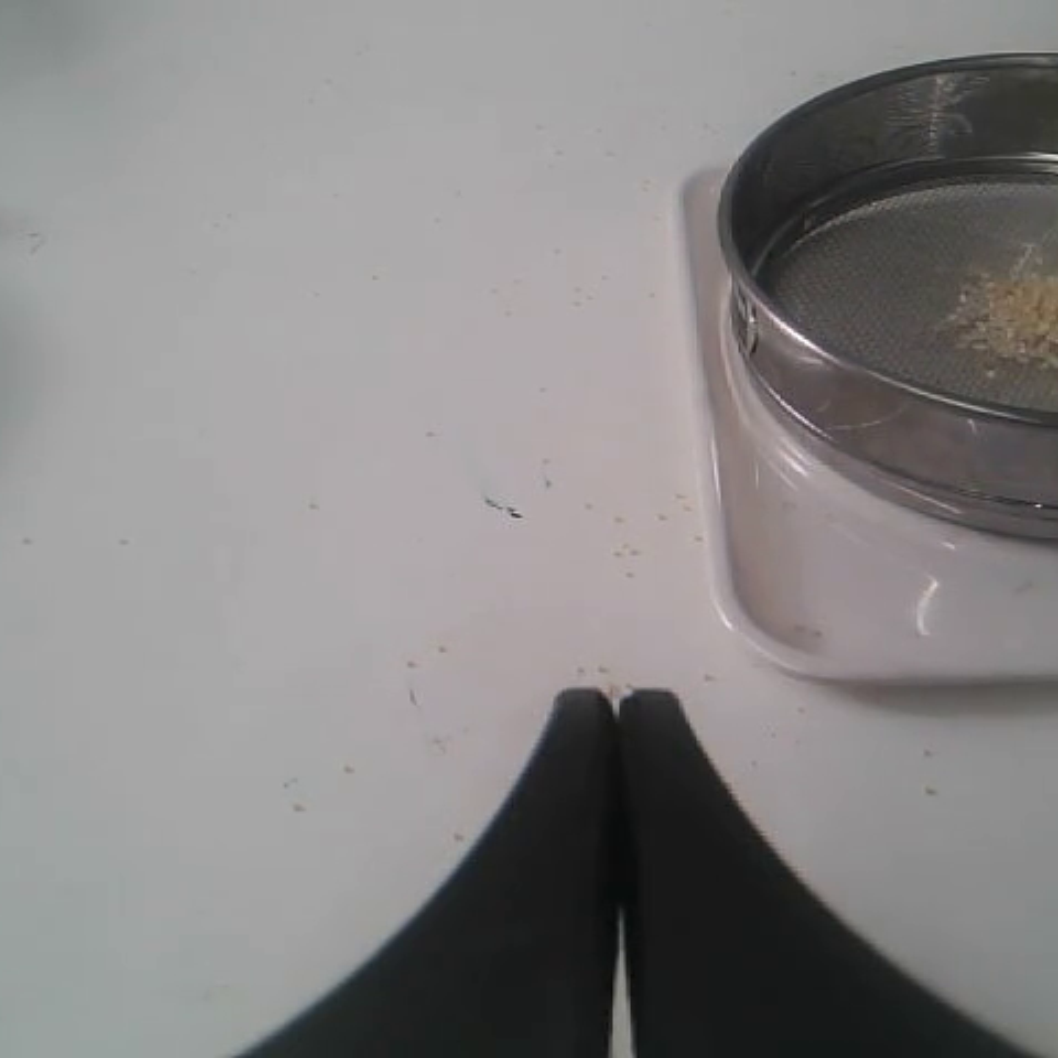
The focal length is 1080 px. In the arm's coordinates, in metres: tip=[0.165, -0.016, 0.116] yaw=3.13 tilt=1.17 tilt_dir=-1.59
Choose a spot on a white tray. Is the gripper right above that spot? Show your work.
White tray: pixel (845, 585)
Spot straight below the gripper: below the picture
Gap right in the picture ≈ 0.067 m
Gap up in the picture ≈ 0.132 m
Picture right, in the arm's axes = (cos(yaw), sin(yaw)) = (cos(3.13), sin(3.13)) = (-1.000, 0.012)
Picture up, in the arm's axes = (-sin(yaw), cos(yaw)) = (-0.012, -1.000)
Move = gap right × picture right + gap up × picture up = 0.067 × (-1.000, 0.012) + 0.132 × (-0.012, -1.000) = (-0.069, -0.131) m
Target = tip + move = (0.165, -0.016) + (-0.069, -0.131) = (0.096, -0.147) m
Length of the move = √((-0.069)² + (-0.131)²) = 0.148 m
Lined up (within 0.02 m)? 0.148 ≥ 0.02, so no
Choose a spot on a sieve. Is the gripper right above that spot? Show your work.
Sieve: pixel (918, 181)
Spot straight below the gripper: below the picture
Gap right in the picture ≈ 0.124 m
Gap up in the picture ≈ 0.326 m
Picture right, in the arm's axes = (cos(yaw), sin(yaw)) = (cos(3.13), sin(3.13)) = (-1.000, 0.012)
Picture up, in the arm's axes = (-sin(yaw), cos(yaw)) = (-0.012, -1.000)
Move = gap right × picture right + gap up × picture up = 0.124 × (-1.000, 0.012) + 0.326 × (-0.012, -1.000) = (-0.128, -0.325) m
Target = tip + move = (0.165, -0.016) + (-0.128, -0.325) = (0.037, -0.341) m
Length of the move = √((-0.128)² + (-0.325)²) = 0.349 m
Lined up (within 0.02 m)? 0.349 ≥ 0.02, so no
